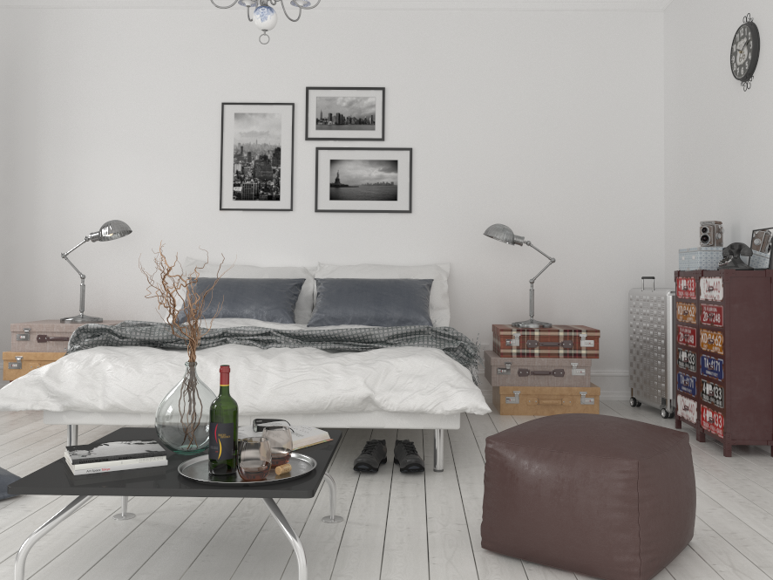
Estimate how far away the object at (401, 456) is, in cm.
353.6
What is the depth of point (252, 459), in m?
2.095
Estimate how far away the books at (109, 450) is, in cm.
230.9
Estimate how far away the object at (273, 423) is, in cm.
265.1
